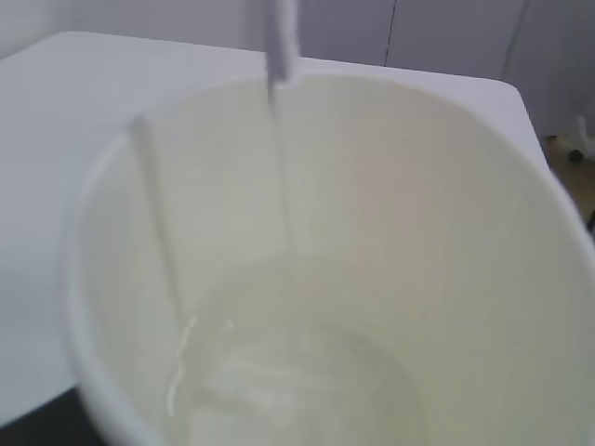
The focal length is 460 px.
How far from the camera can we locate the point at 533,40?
1433mm

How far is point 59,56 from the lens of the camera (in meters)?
0.565

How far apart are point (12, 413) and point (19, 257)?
11.4cm

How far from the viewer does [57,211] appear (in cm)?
33.2

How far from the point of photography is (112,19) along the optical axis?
719 mm

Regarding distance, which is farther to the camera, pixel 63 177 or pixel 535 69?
pixel 535 69

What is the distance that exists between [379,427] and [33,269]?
223mm

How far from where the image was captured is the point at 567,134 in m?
1.672

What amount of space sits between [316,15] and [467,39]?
48.9 cm

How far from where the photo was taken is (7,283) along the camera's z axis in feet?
0.900

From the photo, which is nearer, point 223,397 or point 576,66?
point 223,397

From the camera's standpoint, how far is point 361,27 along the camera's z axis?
5.025 feet

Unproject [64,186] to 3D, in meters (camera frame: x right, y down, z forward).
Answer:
(-0.180, -0.017, 0.356)

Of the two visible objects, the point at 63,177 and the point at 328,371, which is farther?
the point at 63,177

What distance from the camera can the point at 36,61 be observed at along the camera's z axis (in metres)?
0.546

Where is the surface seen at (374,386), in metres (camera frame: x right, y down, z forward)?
(0.038, 0.087, 0.225)

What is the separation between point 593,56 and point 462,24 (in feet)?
1.397

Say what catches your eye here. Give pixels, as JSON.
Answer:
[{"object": "stream", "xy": [281, 150]}]
